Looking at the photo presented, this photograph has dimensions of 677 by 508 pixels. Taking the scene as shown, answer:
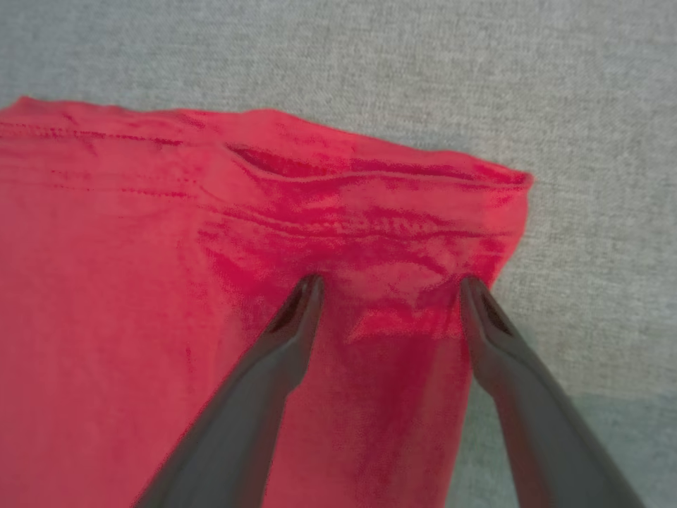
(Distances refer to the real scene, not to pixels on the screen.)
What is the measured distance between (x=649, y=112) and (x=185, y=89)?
15.5 cm

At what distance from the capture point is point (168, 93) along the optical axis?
12.9cm

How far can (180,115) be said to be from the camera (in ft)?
0.412

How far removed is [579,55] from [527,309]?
82 mm

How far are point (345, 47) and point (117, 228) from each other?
10.0 cm

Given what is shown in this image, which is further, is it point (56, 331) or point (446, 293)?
point (56, 331)

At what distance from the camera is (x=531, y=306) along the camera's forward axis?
0.335ft

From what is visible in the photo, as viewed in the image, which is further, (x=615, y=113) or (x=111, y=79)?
(x=111, y=79)

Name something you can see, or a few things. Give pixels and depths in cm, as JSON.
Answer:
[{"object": "red fabric", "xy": [103, 282], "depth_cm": 12.5}]

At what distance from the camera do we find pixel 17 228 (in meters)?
0.130

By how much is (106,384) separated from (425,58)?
15.1 centimetres

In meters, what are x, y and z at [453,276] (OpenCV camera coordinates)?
(0.036, 0.007, 0.105)

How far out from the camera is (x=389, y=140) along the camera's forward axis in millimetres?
113

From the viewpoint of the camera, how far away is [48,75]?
0.456 ft

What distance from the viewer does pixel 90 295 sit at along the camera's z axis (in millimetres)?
126

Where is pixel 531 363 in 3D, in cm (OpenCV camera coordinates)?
(4.0, 2.3, 6.8)

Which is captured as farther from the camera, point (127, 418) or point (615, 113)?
point (127, 418)

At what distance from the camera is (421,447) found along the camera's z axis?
105 millimetres
